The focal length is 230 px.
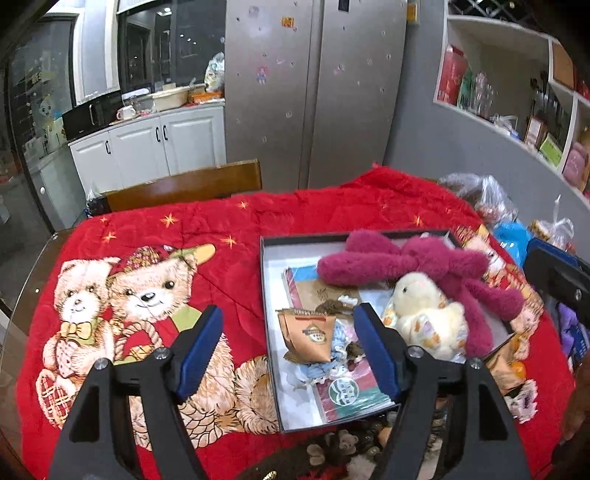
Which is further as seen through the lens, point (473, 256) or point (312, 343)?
point (473, 256)

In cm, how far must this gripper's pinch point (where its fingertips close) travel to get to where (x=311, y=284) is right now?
13.3

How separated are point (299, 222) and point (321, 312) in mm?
171

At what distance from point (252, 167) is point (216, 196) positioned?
0.104 m

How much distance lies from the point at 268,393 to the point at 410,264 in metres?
0.196

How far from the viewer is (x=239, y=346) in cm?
20.7

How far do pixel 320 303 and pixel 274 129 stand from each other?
3.263 feet

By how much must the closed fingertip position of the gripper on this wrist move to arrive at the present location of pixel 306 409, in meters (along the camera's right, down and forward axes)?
(0.015, 0.107, 0.031)

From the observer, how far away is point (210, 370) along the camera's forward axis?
186mm

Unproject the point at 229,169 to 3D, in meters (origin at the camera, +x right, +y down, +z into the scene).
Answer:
(-0.133, -0.174, 0.477)

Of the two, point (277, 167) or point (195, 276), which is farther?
point (277, 167)

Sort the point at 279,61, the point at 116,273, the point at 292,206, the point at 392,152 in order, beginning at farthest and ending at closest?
the point at 392,152, the point at 279,61, the point at 292,206, the point at 116,273

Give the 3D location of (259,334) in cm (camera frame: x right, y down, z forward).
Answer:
(-3.0, 8.9, 21.9)

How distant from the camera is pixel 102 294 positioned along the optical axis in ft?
0.739

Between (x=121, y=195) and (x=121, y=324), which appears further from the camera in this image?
(x=121, y=195)

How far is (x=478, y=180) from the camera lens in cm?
46.1

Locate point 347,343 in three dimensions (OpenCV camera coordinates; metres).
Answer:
(0.052, 0.086, 0.187)

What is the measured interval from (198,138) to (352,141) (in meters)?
0.969

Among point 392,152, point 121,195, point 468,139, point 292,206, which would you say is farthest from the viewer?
point 392,152

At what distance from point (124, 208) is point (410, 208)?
25.00 inches

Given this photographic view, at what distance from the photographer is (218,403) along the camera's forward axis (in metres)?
0.163

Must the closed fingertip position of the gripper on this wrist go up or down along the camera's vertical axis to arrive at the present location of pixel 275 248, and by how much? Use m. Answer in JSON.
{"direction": "up", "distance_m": 0.033}

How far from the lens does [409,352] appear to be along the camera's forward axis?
7.2cm

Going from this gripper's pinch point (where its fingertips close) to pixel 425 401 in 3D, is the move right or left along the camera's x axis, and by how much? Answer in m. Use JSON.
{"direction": "right", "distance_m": 0.043}

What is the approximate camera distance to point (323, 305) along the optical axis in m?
0.221

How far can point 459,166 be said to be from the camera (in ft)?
2.364

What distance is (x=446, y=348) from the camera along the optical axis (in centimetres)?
14.9
